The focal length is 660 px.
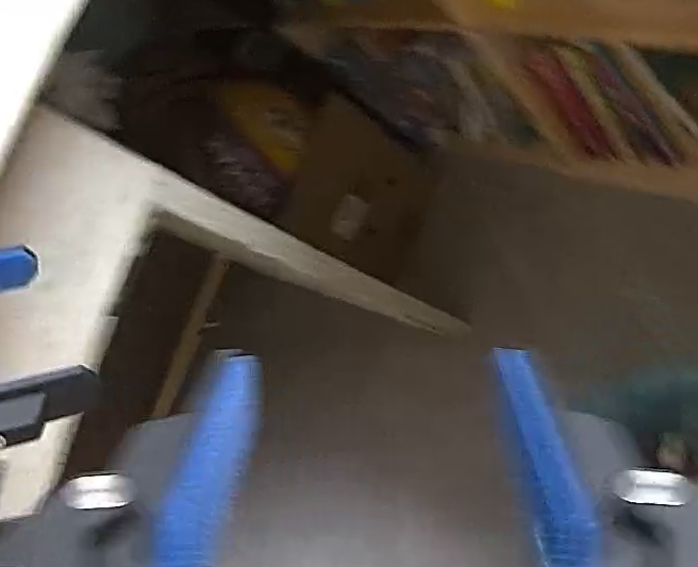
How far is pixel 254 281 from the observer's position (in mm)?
1205

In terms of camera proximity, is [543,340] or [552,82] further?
[543,340]

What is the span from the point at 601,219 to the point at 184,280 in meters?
0.698

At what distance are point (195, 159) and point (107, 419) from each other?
53.5 centimetres

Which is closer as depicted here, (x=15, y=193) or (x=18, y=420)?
(x=18, y=420)

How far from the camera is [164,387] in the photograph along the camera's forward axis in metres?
1.146

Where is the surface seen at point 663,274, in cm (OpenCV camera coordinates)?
(41.2, -0.3, 79.1)

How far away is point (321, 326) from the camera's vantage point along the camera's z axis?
108.9 cm

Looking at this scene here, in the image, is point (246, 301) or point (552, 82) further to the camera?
point (246, 301)

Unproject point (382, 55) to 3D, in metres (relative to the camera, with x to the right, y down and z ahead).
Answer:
(0.043, -0.299, 0.825)

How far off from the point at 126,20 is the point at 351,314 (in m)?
0.588

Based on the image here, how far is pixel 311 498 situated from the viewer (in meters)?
1.006

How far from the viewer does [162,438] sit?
9.7 centimetres

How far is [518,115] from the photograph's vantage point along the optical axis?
0.837 metres

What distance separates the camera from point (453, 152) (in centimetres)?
103.5

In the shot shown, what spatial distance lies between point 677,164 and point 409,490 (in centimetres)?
59.4

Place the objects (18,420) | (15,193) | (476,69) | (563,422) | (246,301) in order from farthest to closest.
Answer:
1. (246,301)
2. (476,69)
3. (15,193)
4. (18,420)
5. (563,422)

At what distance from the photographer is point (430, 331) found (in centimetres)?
94.7

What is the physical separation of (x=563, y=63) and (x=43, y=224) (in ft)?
1.802

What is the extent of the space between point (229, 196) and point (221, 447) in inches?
27.61

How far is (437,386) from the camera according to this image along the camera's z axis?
37.05 inches

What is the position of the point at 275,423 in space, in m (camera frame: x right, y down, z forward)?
(-0.125, 0.239, 1.088)

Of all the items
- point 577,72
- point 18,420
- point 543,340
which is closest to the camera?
point 18,420
